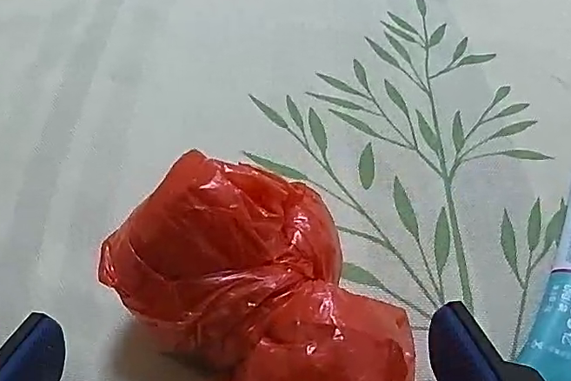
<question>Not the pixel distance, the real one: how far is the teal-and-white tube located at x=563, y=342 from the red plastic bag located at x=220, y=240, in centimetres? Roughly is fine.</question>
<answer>9 cm.</answer>
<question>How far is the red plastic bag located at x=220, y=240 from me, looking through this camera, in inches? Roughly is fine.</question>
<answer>4 in.</answer>
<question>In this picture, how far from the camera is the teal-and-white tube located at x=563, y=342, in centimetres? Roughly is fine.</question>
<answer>12 cm.</answer>
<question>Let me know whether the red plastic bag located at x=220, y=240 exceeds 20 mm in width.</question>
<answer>Yes.</answer>
